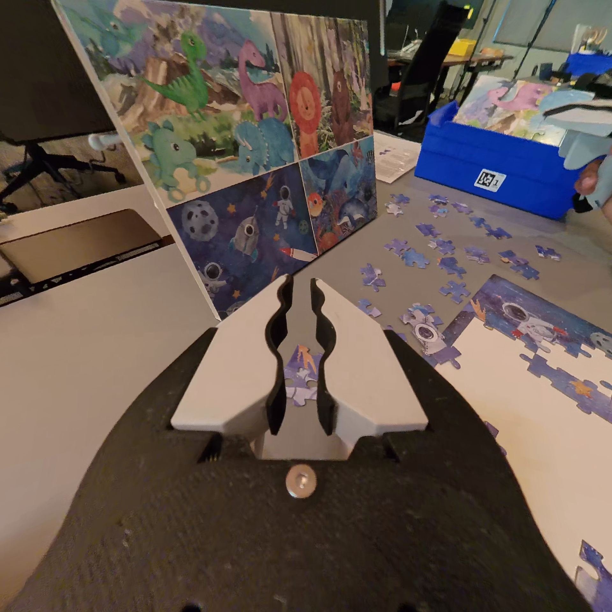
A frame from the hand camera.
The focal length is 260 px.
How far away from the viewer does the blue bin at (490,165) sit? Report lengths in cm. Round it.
46 centimeters or so.
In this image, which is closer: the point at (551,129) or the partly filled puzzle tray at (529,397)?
That would be the partly filled puzzle tray at (529,397).
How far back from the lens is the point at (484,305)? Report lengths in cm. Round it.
Maybe 30 centimeters.
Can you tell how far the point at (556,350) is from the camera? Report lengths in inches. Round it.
Roughly 10 inches.
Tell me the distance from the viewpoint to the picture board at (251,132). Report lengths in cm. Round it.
It's 23 centimeters away.
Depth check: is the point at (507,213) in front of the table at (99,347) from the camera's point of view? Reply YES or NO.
NO
